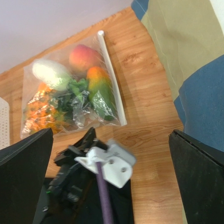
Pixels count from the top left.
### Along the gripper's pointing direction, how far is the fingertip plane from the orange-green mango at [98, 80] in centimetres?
approx. 22.9 centimeters

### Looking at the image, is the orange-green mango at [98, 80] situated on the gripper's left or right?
left

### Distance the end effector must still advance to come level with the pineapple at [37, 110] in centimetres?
approx. 19.5 centimeters

